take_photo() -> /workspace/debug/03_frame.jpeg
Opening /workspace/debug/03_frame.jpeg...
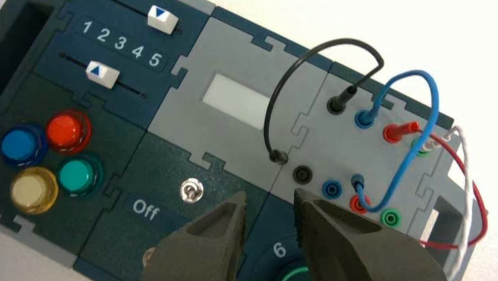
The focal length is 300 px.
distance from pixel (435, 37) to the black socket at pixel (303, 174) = 22.1 cm
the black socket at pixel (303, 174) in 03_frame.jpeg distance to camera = 21.0 cm
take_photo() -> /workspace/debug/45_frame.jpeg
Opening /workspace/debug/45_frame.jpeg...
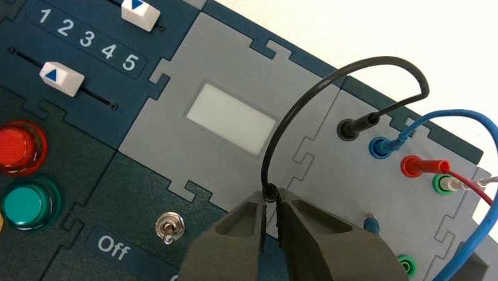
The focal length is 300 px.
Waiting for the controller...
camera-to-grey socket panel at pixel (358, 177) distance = 17.9 cm
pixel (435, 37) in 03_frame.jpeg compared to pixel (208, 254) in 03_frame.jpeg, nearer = pixel (208, 254) in 03_frame.jpeg
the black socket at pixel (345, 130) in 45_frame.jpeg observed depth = 17.4 cm
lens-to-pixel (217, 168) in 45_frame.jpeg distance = 17.7 cm
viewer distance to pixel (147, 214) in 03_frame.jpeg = 20.7 cm
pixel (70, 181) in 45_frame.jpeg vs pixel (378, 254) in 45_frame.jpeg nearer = pixel (378, 254) in 45_frame.jpeg
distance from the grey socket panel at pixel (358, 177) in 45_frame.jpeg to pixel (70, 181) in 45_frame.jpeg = 17.1 cm
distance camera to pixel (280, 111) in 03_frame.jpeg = 21.8 cm
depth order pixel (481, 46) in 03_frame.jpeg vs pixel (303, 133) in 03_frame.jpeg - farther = pixel (481, 46) in 03_frame.jpeg
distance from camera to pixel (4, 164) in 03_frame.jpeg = 21.3 cm
